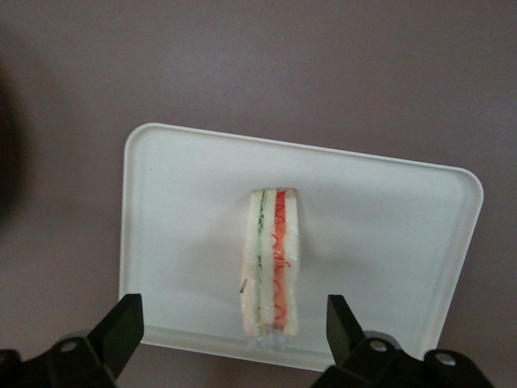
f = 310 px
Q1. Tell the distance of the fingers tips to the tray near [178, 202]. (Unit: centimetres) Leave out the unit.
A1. 21.0

